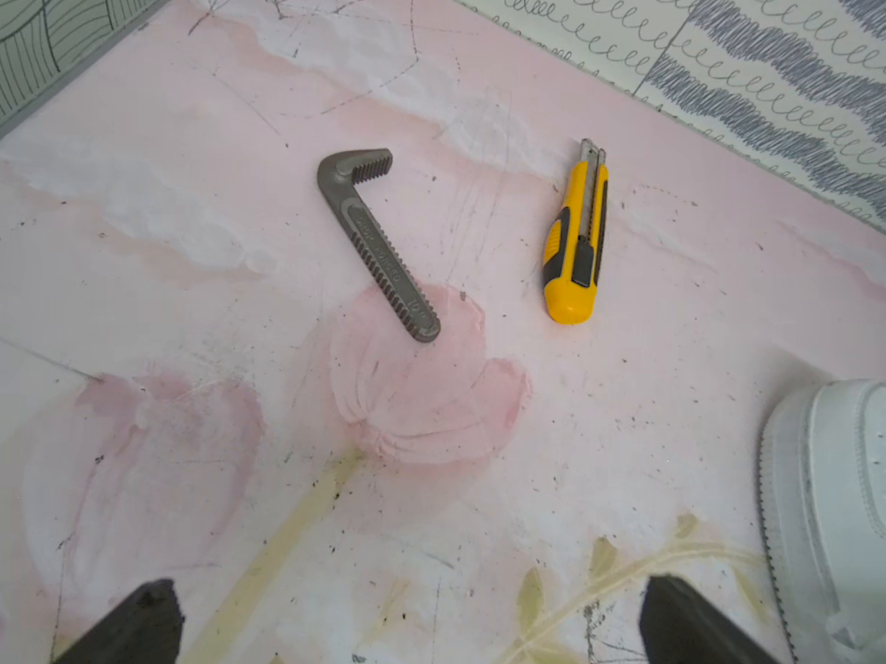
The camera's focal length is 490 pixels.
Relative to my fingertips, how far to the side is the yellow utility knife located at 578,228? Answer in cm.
In the left-right direction, the yellow utility knife located at 578,228 is displaced from the claw by 10.9 centimetres right.
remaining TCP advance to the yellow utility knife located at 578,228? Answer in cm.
The approach-axis offset between the TCP and the yellow utility knife located at 578,228 is 25.0 centimetres.
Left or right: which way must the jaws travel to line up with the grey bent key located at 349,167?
Relative to the end effector, the grey bent key located at 349,167 falls on the left.
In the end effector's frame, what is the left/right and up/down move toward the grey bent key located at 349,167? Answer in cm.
In the gripper's frame, pointing the fingers straight at the grey bent key located at 349,167 calls for a shift of 3.7 centimetres left and 3.5 centimetres up.
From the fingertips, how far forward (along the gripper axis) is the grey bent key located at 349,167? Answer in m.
The grey bent key located at 349,167 lies ahead of the gripper tips, along the gripper axis, by 0.241 metres.
